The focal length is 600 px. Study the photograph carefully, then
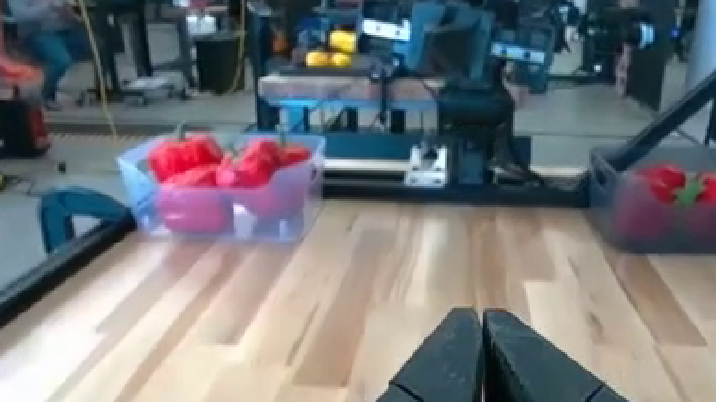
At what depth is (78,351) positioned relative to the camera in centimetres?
45.0

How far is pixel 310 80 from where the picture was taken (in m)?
1.774

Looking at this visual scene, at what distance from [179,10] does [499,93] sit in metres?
4.743

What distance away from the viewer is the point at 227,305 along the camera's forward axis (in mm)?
508

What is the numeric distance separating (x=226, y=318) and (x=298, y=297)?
63 mm

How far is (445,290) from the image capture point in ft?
1.706

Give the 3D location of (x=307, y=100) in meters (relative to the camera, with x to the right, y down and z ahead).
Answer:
(-0.139, -0.287, 1.768)

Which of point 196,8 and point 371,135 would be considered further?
point 196,8

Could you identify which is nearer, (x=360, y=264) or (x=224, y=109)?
(x=360, y=264)

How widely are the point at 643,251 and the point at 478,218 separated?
0.187 m

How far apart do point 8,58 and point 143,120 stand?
95.4 centimetres

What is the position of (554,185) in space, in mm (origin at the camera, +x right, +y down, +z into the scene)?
(246, -20, 725)

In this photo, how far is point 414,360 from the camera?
0.080m

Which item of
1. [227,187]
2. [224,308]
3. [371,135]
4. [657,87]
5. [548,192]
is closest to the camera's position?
[224,308]

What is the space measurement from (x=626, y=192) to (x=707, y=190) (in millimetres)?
101

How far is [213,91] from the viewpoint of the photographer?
211.50 inches

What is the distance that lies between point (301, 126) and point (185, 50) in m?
3.639

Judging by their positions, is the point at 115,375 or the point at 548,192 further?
the point at 548,192

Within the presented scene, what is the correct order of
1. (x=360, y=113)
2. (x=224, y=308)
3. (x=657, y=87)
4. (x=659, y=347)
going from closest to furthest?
(x=659, y=347), (x=224, y=308), (x=360, y=113), (x=657, y=87)

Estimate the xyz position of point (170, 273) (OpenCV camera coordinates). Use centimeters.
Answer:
(-16.9, 6.8, 56.9)

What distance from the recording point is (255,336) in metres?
0.462

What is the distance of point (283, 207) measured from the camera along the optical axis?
2.038 feet

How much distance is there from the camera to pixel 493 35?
0.527 m
